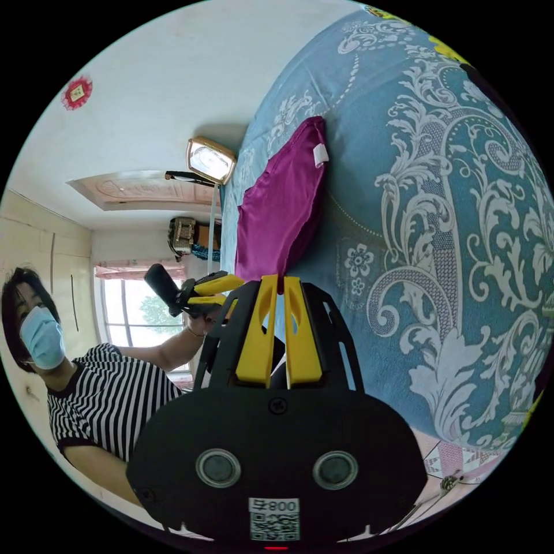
Q: Quick one: the spot at (259, 180) or the spot at (326, 353), which is farther out from the camera?
A: the spot at (326, 353)
B: the spot at (259, 180)
A: B
Q: Quick one: the spot at (241, 225) or the spot at (187, 408), which is farther out from the camera?
A: the spot at (187, 408)
B: the spot at (241, 225)
A: B
Q: Quick one: the spot at (226, 149) or the spot at (420, 232), which is farther out from the camera?
A: the spot at (226, 149)
B: the spot at (420, 232)
A: A
Q: If I'm looking through this camera, how far away is the spot at (333, 214)?
A: 342 millimetres
B: 225 millimetres
A: B
Q: How far apart, point to point, are the spot at (420, 232) and the spot at (333, 214)?
A: 199 millimetres
B: 134 millimetres
A: B
Q: How far is the spot at (241, 225) from the spot at (187, 408)?
A: 698 millimetres
B: 1409 millimetres
C: 2846 millimetres
A: A
Q: Give me the direct distance from the spot at (326, 353) to the spot at (259, 180).
A: 558 millimetres
B: 1100 millimetres
A: A
